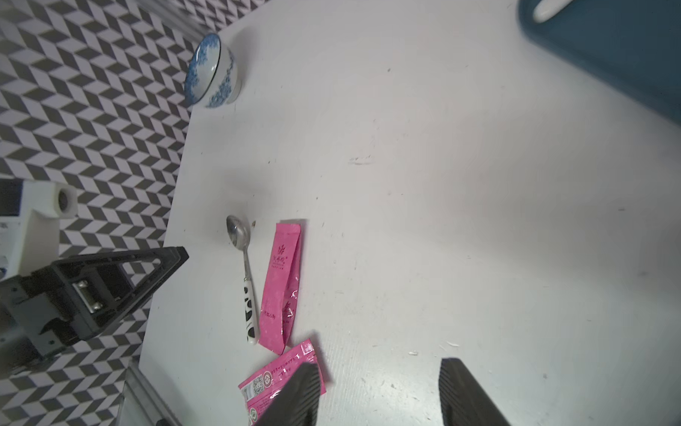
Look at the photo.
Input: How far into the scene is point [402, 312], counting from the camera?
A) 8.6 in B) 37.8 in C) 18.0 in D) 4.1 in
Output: A
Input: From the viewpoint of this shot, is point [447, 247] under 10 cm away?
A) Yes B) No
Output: B
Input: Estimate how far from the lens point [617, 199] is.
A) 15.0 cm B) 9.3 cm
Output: A
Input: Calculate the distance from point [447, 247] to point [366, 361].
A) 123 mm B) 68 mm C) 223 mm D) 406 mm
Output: A
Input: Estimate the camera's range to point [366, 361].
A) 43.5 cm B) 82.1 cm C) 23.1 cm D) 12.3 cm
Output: C
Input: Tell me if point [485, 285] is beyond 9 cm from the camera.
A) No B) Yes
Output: B
